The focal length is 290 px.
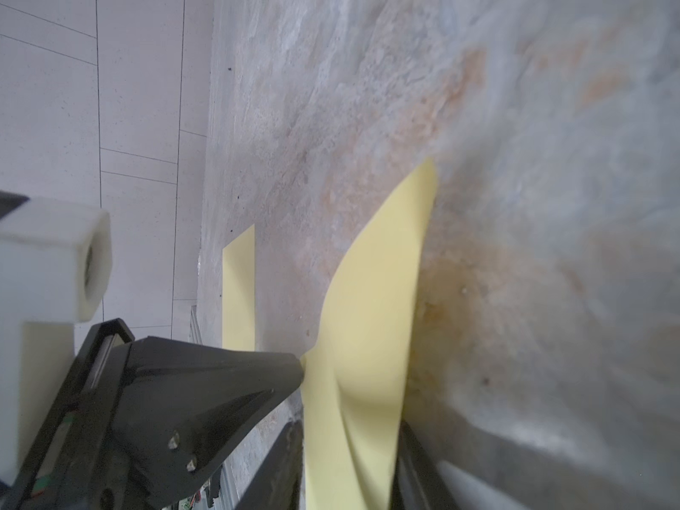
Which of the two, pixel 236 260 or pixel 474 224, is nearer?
pixel 474 224

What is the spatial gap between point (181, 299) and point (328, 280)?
2.117 ft

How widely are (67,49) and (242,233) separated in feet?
1.72

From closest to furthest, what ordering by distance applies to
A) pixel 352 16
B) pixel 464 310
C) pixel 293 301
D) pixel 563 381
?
1. pixel 563 381
2. pixel 464 310
3. pixel 352 16
4. pixel 293 301

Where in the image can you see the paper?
[369, 309]

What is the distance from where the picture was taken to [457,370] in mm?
79

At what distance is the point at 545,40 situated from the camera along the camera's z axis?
0.216 feet

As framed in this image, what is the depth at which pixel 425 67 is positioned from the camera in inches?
3.79

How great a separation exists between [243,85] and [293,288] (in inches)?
9.67

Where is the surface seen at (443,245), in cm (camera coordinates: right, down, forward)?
(3.1, -0.2, 8.6)

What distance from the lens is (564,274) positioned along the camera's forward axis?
0.195 feet

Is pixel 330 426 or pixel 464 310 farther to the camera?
pixel 330 426

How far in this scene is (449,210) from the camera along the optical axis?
3.34 inches

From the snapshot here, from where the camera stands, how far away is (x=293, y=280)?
18.1cm

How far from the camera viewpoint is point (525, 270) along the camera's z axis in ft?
0.22

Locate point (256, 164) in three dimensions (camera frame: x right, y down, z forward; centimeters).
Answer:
(-7.7, -7.6, 26.6)

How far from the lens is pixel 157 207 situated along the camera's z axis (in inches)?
24.16
